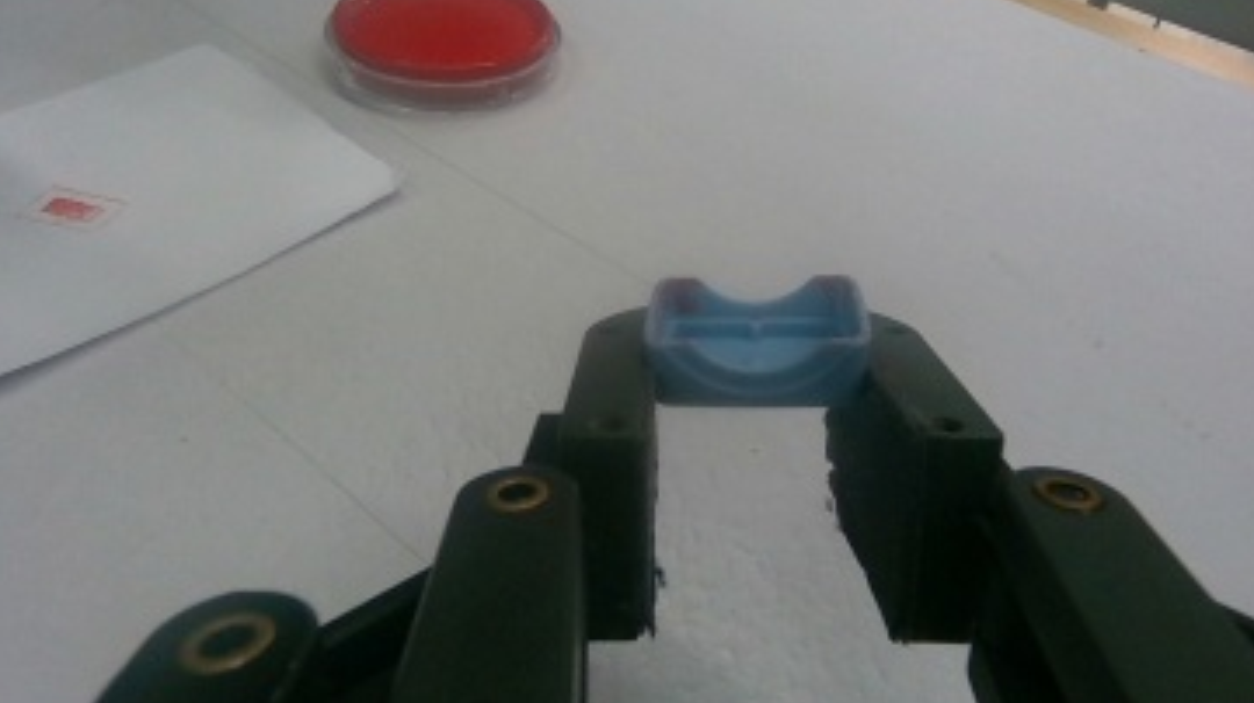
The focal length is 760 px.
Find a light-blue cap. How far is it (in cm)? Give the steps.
Position in the image: (750, 339)
Edge pixels: (757, 304), (757, 405)
Apparent size = 405 - 304 = 101 px
True size: about 1.1 cm
Depth = focal length * true size / apparent size = 760 * 1.1 / 101 = 8.3 cm
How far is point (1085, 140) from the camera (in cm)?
29.4
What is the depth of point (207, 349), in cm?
17.3
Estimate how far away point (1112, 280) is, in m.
0.237
